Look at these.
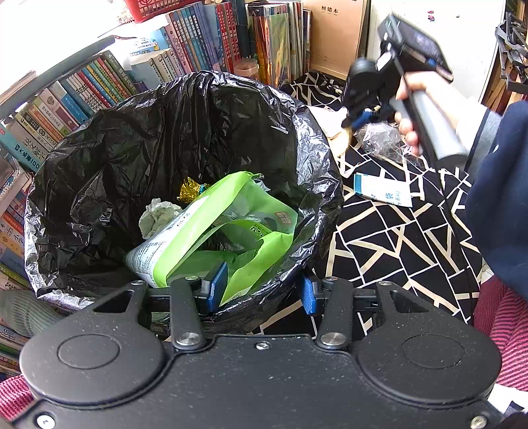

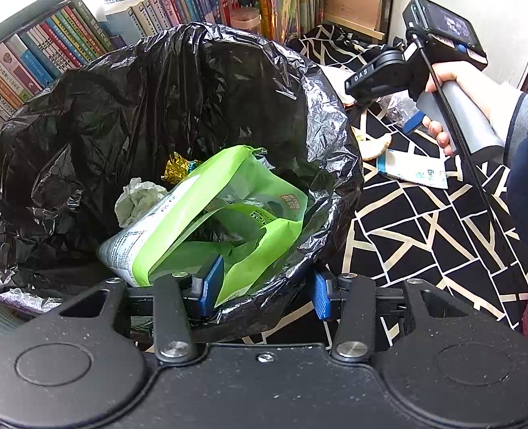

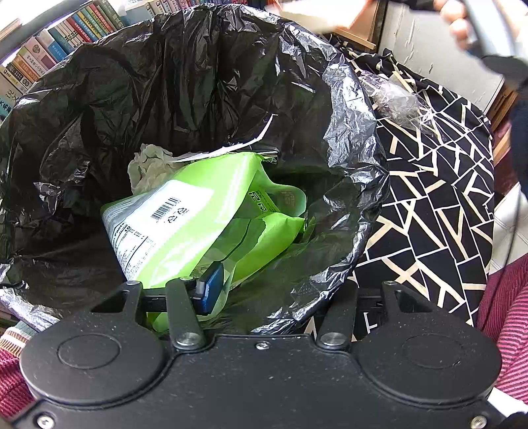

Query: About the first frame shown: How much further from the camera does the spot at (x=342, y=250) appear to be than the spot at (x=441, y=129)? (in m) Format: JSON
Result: {"result_m": 0.219}
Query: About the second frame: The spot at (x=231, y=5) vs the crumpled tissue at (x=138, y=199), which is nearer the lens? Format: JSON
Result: {"result": "crumpled tissue at (x=138, y=199)"}
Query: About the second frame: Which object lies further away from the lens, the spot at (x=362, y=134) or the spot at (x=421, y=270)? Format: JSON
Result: {"result": "spot at (x=362, y=134)"}
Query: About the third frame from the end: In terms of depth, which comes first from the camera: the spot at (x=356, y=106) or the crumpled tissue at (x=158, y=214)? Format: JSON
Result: {"result": "spot at (x=356, y=106)"}
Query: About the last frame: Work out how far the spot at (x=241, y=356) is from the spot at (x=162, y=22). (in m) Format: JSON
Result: {"result_m": 0.311}
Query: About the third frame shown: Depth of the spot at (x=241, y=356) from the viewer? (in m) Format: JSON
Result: {"result_m": 0.059}
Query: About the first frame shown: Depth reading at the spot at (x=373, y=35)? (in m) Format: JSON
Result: {"result_m": 0.518}
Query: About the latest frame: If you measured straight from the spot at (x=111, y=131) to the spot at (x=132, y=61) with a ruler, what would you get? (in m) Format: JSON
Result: {"result_m": 0.090}
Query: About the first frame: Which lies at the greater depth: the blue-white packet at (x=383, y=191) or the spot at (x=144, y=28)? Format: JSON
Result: {"result": "blue-white packet at (x=383, y=191)"}
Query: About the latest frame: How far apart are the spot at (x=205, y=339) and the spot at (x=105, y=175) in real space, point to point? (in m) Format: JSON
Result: {"result_m": 0.287}
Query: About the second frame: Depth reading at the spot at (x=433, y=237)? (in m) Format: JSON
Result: {"result_m": 0.395}
